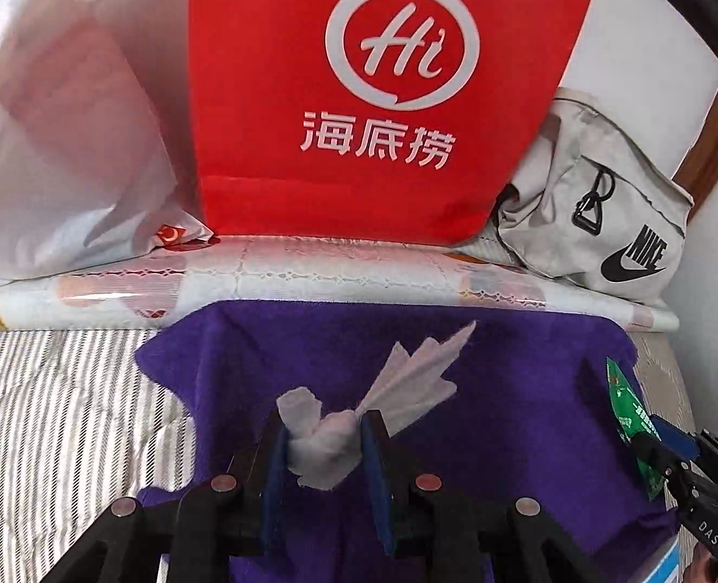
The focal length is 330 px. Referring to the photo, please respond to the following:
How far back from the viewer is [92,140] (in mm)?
121

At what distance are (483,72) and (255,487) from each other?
8.88 inches

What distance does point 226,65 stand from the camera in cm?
13.8

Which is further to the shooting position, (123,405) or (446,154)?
(446,154)

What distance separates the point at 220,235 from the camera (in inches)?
9.25

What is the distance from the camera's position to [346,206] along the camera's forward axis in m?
0.23

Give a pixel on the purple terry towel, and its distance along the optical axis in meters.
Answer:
[492, 447], 0.179 meters

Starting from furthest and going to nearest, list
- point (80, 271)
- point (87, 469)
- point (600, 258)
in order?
point (600, 258), point (80, 271), point (87, 469)

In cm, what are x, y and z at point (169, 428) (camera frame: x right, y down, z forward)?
(-10.0, 7.1, 14.4)

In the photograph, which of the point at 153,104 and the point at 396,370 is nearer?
the point at 396,370

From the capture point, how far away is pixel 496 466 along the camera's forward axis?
0.564 ft

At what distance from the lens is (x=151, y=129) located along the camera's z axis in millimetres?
162

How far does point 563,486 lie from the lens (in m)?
0.17

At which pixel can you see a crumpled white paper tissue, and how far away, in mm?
(330, 447), 106 mm

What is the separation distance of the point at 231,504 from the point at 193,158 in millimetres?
217

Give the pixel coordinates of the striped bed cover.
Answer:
[32,420]

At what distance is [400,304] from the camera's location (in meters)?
0.19

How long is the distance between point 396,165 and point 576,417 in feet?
0.76

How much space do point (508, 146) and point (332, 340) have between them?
0.18 metres

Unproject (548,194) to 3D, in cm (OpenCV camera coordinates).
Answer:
(17.0, -9.1, 25.5)
